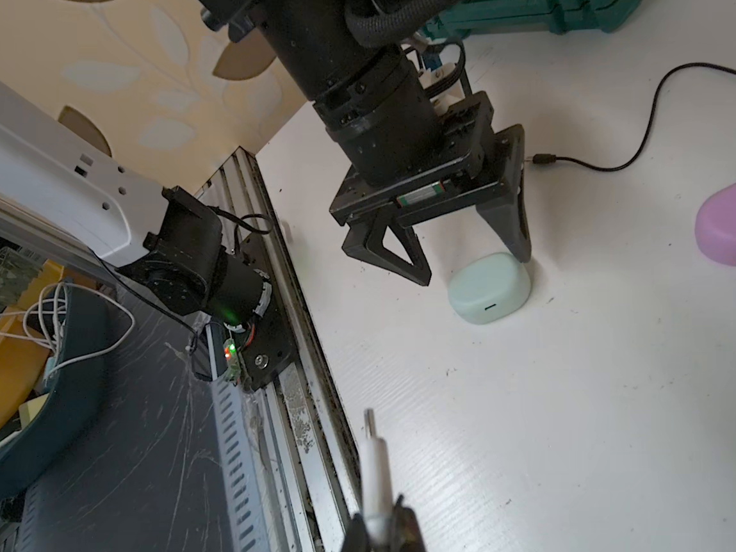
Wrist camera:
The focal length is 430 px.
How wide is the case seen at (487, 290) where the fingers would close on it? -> ~5.8cm
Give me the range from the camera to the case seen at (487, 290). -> ~31.0cm
